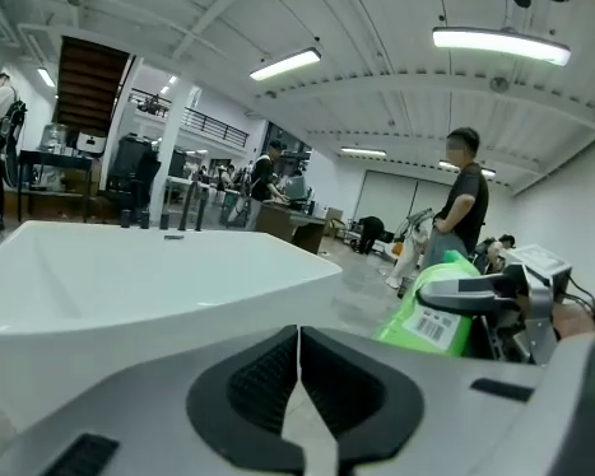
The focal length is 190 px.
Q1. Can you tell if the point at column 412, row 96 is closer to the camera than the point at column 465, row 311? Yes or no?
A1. no

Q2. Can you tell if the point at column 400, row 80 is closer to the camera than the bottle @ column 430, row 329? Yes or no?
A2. no

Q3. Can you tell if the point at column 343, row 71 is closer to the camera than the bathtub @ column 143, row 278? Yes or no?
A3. no

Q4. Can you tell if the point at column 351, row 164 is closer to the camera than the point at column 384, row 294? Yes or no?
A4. no

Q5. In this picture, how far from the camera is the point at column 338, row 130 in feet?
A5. 14.9

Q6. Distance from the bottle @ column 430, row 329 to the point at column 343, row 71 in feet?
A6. 11.0

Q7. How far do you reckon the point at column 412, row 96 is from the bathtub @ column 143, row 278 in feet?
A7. 12.1

